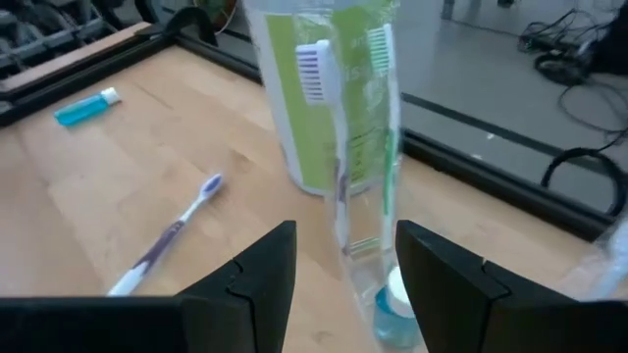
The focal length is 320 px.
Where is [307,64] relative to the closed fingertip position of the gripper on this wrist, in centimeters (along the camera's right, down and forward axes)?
(-1.4, -6.9, 3.0)

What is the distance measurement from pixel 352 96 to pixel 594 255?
0.230m

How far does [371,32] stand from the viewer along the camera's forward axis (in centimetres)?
19.9

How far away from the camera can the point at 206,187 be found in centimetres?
33.3

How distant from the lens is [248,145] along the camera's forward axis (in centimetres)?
39.1

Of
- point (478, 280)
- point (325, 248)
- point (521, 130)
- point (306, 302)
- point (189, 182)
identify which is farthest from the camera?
point (521, 130)

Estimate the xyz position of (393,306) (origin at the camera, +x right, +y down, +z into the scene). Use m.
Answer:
(0.041, 0.068, 0.166)

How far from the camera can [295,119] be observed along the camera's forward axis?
25.4cm

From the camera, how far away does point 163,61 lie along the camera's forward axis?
1.880 feet

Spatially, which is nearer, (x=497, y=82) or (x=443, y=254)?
(x=443, y=254)

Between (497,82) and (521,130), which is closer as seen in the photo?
(521,130)

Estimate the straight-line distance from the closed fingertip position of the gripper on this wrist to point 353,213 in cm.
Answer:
20.1

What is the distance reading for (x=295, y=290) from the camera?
264mm

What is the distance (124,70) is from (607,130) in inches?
75.34

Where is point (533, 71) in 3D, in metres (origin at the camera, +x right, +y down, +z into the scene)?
(1.269, -0.625, 1.830)

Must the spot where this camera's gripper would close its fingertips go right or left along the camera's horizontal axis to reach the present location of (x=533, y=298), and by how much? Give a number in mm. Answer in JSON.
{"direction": "right", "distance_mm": 29}

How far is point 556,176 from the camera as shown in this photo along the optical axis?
50.98 inches

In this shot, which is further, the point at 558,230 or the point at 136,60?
the point at 136,60

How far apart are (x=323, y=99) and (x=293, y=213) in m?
0.184

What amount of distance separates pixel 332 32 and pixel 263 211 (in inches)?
7.38

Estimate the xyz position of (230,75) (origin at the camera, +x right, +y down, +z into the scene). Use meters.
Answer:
(-0.137, -0.164, 0.507)

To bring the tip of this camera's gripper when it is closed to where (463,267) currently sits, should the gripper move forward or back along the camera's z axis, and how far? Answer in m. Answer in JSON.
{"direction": "back", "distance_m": 0.039}

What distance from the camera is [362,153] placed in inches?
11.15

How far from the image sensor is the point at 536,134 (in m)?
1.490

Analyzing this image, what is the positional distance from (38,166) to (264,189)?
32.0 centimetres

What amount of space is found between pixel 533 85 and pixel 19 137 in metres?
2.126

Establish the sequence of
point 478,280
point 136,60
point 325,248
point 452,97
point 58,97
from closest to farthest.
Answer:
point 478,280 → point 325,248 → point 58,97 → point 136,60 → point 452,97
